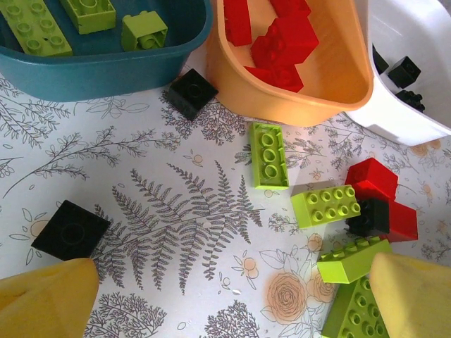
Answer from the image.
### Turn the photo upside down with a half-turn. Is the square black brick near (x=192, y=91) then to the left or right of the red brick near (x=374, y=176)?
Right.

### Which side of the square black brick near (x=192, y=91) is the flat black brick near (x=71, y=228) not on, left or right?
Right.

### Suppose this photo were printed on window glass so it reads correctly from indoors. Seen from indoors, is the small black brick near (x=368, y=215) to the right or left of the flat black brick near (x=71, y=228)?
Right.

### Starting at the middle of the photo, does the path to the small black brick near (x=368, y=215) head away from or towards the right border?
Towards.

